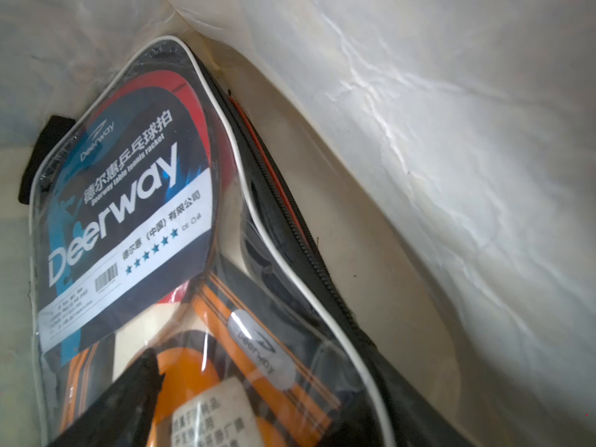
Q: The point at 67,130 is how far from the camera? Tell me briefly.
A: Its depth is about 167 mm.
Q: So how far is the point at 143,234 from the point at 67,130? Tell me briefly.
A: I'd say 128 mm.
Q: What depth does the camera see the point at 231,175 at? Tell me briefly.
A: Its depth is about 113 mm.
